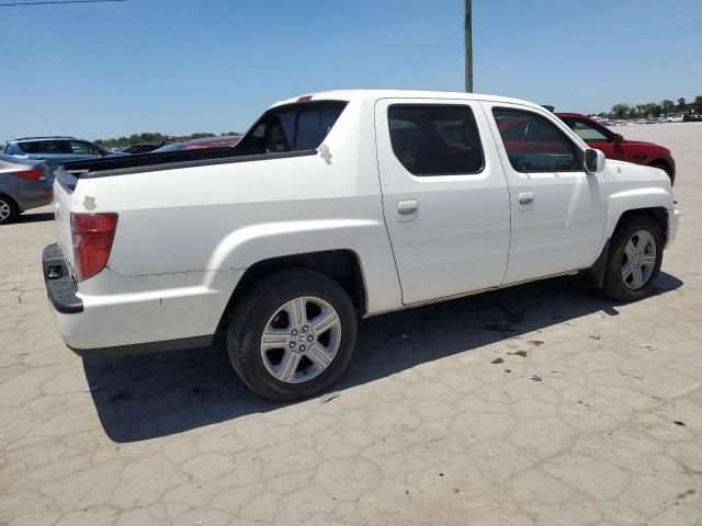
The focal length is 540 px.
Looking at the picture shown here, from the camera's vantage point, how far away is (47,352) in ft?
13.5

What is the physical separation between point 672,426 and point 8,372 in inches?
168

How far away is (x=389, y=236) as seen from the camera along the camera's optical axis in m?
3.29

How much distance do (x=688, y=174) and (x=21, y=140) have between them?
17.6 metres

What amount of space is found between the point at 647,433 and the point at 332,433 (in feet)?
5.45

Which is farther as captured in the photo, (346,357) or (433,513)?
(346,357)

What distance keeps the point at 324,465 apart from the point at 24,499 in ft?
4.54

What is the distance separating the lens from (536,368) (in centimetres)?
361

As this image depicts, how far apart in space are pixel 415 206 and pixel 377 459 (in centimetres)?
151

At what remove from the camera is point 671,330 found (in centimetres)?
418

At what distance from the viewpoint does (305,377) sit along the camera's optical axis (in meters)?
3.27

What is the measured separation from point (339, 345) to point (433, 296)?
2.47ft

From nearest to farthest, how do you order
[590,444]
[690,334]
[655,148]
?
[590,444] → [690,334] → [655,148]

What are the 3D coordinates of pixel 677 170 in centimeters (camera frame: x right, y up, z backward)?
(955, 271, -1577)

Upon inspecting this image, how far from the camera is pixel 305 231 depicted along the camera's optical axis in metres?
3.01

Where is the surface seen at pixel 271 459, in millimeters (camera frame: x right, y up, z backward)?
(-401, -993, -2719)

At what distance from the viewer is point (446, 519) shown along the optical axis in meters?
2.27

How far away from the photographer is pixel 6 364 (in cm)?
395

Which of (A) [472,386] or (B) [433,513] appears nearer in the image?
(B) [433,513]

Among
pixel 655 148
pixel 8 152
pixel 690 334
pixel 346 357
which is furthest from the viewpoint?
pixel 8 152

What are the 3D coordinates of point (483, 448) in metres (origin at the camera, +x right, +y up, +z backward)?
(0.67, -0.95, -2.74)

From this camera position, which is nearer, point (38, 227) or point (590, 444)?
point (590, 444)

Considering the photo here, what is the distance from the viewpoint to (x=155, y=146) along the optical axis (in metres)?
26.6
